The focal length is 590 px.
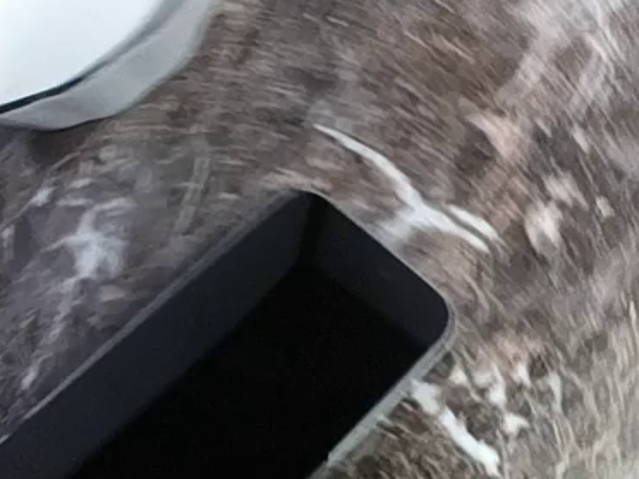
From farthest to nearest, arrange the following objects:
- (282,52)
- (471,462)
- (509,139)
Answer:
1. (282,52)
2. (509,139)
3. (471,462)

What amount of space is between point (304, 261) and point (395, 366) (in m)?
0.044

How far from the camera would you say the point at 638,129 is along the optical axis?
186 mm

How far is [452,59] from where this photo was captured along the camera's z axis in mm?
203

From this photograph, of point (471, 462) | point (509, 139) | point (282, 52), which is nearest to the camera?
point (471, 462)

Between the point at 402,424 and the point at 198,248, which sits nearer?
the point at 402,424

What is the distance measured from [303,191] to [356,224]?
21 millimetres

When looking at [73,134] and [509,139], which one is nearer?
[509,139]

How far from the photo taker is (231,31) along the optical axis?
0.221m

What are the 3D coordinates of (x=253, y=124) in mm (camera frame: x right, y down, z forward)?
(-23, -42, 209)

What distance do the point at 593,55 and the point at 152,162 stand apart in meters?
0.169

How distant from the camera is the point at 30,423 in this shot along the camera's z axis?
0.150 meters

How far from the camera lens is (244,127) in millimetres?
210

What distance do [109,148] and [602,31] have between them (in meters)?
0.195

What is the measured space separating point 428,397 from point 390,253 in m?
0.047

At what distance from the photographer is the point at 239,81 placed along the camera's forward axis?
8.45 inches

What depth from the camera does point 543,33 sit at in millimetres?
200

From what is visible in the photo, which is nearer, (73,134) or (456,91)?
(456,91)

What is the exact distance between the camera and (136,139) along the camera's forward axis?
8.51 inches

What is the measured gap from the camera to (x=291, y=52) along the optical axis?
214mm

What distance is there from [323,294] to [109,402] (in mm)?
74

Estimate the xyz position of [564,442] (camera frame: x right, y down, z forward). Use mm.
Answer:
(78, 62, 168)

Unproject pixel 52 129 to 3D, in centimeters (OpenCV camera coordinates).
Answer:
(-11.0, -4.7, 22.5)
